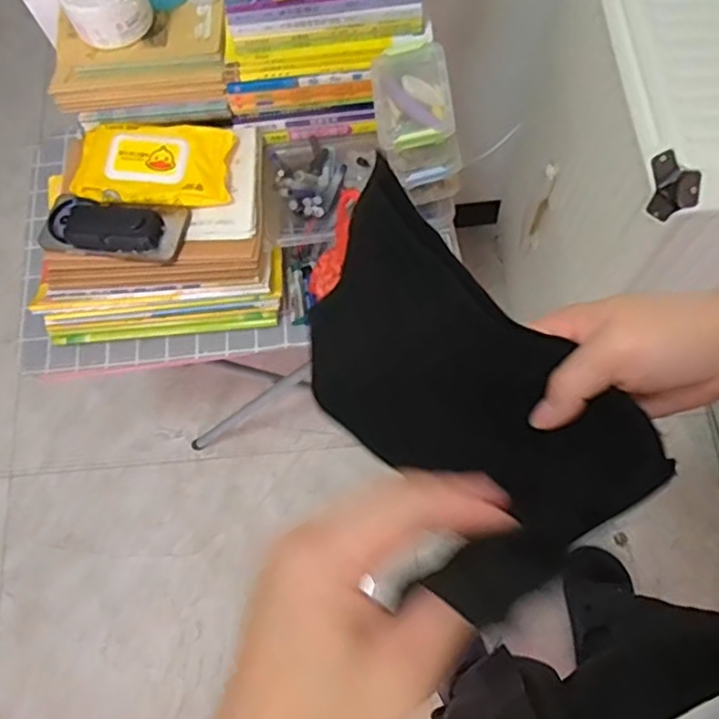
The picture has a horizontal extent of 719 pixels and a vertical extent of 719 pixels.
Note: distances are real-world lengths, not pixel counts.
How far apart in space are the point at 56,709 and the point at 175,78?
1.10 metres

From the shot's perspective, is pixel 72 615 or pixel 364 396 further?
pixel 72 615

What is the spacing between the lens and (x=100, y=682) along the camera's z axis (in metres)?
1.18

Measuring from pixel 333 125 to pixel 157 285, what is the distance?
0.979ft

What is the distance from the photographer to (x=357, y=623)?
0.20m

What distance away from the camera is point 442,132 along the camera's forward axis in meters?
0.69

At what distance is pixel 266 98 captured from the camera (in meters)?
0.79

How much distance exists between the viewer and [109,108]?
80.4cm

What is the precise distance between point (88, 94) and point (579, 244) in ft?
2.03

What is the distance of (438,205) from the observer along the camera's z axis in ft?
2.65

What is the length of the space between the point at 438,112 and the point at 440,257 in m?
0.48

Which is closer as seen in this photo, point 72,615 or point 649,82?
point 649,82

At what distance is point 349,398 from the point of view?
1.269ft

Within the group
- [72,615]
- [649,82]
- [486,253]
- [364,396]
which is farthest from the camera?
[486,253]

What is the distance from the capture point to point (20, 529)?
49.02 inches

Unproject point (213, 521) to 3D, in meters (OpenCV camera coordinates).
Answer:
(-0.279, 0.310, 1.249)

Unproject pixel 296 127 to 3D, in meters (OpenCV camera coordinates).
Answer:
(-0.079, -0.295, 0.829)

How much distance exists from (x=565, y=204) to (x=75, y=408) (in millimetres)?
1022

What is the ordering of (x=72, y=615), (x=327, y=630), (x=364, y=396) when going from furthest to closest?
1. (x=72, y=615)
2. (x=364, y=396)
3. (x=327, y=630)

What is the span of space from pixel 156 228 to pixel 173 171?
75 mm

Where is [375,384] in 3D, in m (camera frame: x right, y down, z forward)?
(0.010, 0.015, 0.392)

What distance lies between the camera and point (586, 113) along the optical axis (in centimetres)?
71.7

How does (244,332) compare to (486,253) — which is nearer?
(244,332)
